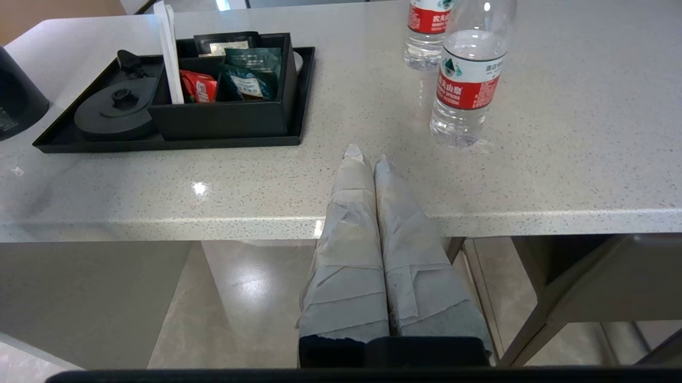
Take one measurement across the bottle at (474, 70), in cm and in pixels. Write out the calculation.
Physical size ≈ 6.0 cm
Edges: (441, 62), (498, 76)
Size in pixels = sqrt((498 - 441)^2 + (76 - 62)^2) = 59 px
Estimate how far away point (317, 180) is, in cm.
39.6
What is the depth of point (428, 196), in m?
0.37
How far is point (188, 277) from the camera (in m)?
1.36
